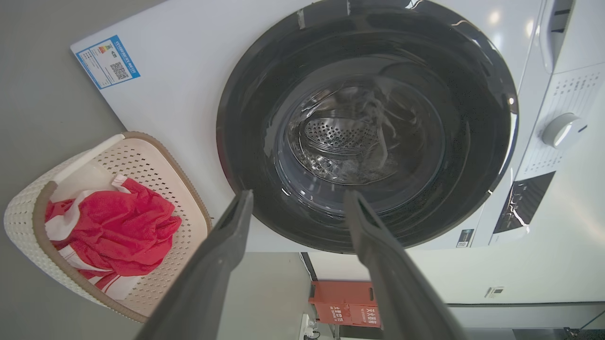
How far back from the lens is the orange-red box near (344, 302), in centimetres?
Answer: 143.6
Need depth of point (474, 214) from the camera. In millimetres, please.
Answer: 464
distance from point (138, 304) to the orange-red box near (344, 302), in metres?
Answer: 1.351
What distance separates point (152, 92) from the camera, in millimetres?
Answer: 402
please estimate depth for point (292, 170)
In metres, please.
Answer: 0.472
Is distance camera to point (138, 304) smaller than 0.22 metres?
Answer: nope
